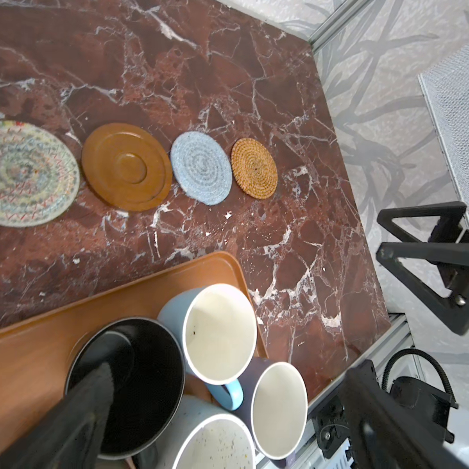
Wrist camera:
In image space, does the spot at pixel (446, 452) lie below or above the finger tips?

below

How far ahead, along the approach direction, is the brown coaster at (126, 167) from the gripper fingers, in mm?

272 millimetres

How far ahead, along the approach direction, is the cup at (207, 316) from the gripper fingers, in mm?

177 millimetres

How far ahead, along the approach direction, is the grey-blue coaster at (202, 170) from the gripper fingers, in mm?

334 millimetres

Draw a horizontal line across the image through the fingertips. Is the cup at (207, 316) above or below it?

above

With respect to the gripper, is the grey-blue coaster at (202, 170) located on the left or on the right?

left

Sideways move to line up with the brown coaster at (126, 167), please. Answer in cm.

left 12.1 centimetres

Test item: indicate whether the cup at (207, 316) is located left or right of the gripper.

left

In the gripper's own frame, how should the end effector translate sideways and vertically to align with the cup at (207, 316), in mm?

left 19 millimetres and down 135 millimetres

